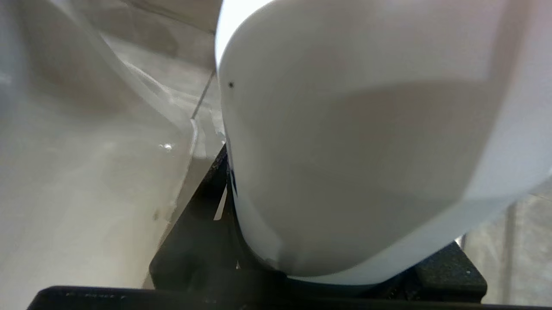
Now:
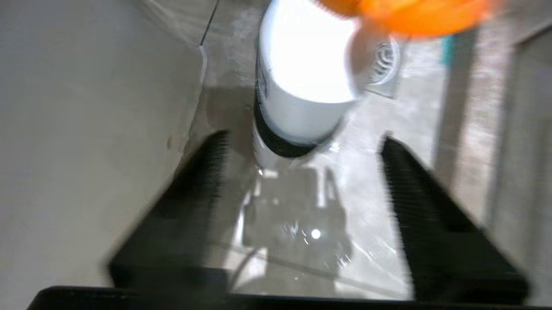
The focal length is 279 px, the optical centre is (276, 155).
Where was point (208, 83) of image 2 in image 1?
[197, 153]
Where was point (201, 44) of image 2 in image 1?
[192, 118]
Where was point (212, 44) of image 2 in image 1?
[203, 118]
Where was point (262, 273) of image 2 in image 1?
out of view
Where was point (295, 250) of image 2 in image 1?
out of view
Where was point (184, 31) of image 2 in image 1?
[178, 105]
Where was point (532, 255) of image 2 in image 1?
out of view
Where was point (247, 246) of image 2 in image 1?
out of view
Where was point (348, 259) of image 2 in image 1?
out of view
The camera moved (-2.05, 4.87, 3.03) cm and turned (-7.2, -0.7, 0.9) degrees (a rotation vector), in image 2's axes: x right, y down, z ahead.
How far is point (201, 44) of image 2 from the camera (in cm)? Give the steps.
Same point in image 1: (192, 118)
Lens distortion: small
With the camera's turn undone = (192, 118) rotated by (7.2, 0.7, -0.9) degrees = (193, 83)
Shift in y = 83 - 44 = 39 px
Pixels from centre = 83 - 155 = -72 px
Depth = (focal length * move down - pixels from centre * move ahead) / shift = (279 * 4.87 - (-72) * 3.03) / 39 = (1358.73 - (-218.16)) / 39 = 1576.89 / 39 = 40.4 cm
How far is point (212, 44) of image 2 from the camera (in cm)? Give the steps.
Same point in image 1: (203, 118)
Lens distortion: small
With the camera's turn undone = (203, 118) rotated by (7.2, 0.7, -0.9) degrees = (204, 83)
Shift in y = 83 - 44 = 39 px
Pixels from centre = 83 - 155 = -72 px
Depth = (focal length * move down - pixels from centre * move ahead) / shift = (279 * 4.87 - (-72) * 3.03) / 39 = (1358.73 - (-218.16)) / 39 = 1576.89 / 39 = 40.4 cm
